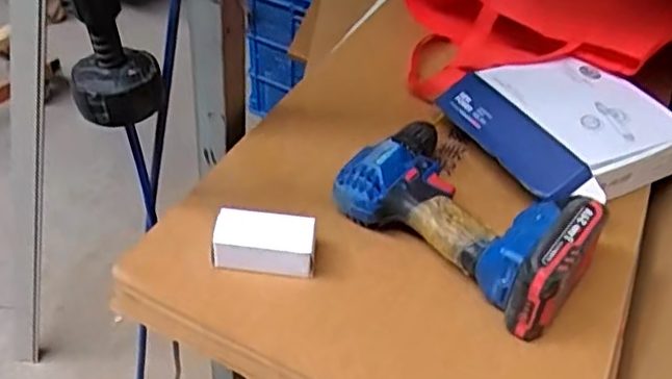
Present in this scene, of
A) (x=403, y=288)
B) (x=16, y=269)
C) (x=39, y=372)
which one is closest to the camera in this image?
(x=403, y=288)

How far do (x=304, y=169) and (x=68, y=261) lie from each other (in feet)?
4.197

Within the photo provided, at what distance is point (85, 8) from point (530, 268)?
0.379 metres

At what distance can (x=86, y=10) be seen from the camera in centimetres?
47.7

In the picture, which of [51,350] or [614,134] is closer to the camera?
[614,134]

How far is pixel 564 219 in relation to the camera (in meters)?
0.548

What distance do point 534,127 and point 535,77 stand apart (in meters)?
0.093

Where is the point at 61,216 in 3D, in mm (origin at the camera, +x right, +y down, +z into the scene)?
(-774, 75, 1881)

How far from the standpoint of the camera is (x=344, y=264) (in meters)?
0.600

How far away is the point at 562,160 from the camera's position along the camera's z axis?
63.5cm

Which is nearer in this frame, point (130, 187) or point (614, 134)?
point (614, 134)

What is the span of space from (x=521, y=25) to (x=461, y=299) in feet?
1.354

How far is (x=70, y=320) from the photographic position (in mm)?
1613

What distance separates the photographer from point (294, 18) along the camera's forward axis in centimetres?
201.1

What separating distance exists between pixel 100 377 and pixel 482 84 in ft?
3.977

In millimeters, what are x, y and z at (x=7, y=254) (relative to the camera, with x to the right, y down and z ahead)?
(-842, 167, 1709)

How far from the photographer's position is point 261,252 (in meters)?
0.567

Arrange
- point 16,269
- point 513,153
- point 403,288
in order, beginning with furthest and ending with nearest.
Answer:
point 16,269
point 513,153
point 403,288

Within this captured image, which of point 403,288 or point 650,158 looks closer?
point 403,288

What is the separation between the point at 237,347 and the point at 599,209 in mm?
320

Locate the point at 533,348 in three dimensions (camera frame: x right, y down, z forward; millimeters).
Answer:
(161, 130, 544)

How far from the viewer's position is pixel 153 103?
20.45 inches

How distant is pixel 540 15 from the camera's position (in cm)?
85.3
